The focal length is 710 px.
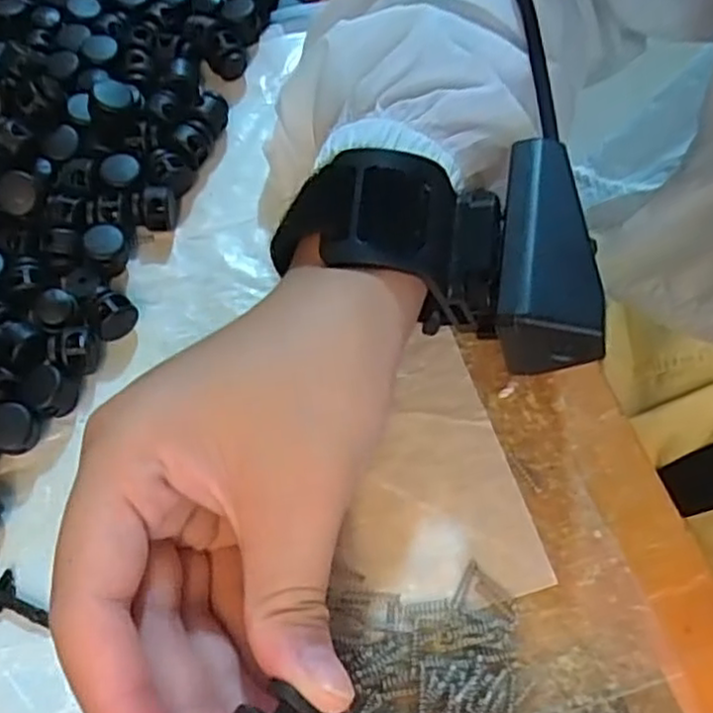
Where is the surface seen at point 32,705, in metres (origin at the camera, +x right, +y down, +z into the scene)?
(-0.098, 0.105, 0.204)

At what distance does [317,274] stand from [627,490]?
0.428ft

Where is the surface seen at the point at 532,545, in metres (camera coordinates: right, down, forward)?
(0.056, 0.062, 0.234)

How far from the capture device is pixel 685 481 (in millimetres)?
363

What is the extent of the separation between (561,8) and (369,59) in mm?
93

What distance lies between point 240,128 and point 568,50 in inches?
5.30

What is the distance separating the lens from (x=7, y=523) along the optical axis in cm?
22.9

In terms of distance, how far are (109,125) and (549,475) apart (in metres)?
0.211

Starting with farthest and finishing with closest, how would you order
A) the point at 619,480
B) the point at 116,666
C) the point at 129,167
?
the point at 129,167 → the point at 619,480 → the point at 116,666

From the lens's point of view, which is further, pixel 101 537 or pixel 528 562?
pixel 528 562

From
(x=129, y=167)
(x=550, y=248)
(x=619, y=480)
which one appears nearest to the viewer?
(x=550, y=248)

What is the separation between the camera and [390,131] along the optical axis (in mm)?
226

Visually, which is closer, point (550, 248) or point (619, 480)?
point (550, 248)

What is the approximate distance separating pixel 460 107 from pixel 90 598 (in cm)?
17.9

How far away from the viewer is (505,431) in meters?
0.251

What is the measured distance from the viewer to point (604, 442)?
9.89 inches

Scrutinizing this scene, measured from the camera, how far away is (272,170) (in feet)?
0.934

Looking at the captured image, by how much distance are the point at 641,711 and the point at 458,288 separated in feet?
0.447

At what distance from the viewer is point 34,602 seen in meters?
0.217

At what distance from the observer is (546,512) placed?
0.239m

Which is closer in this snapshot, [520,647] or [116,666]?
[116,666]

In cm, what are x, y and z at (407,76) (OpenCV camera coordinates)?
(1.5, -8.8, 22.9)

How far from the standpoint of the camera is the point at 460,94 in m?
0.229
